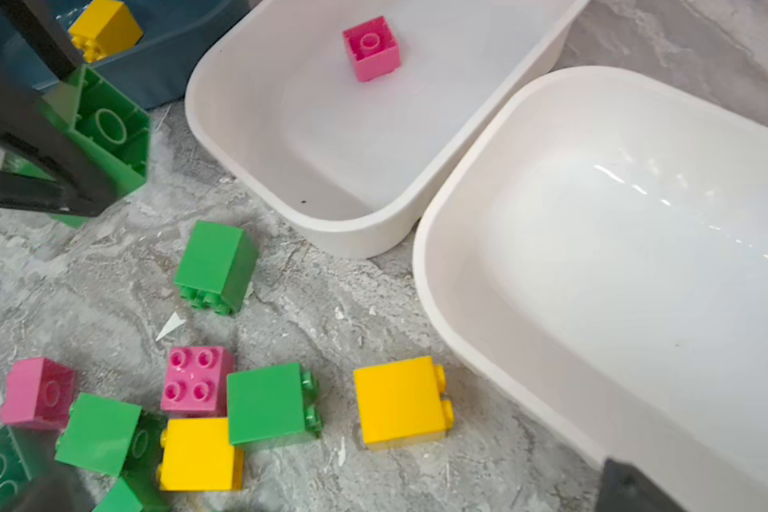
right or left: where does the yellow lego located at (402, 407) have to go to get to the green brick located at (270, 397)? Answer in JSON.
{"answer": "left"}
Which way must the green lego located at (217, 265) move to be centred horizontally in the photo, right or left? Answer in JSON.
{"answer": "right"}
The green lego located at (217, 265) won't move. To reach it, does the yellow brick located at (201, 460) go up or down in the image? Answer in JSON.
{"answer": "up"}
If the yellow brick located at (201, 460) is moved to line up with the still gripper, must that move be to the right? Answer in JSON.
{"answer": true}
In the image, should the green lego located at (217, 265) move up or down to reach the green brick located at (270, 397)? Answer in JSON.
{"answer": "down"}
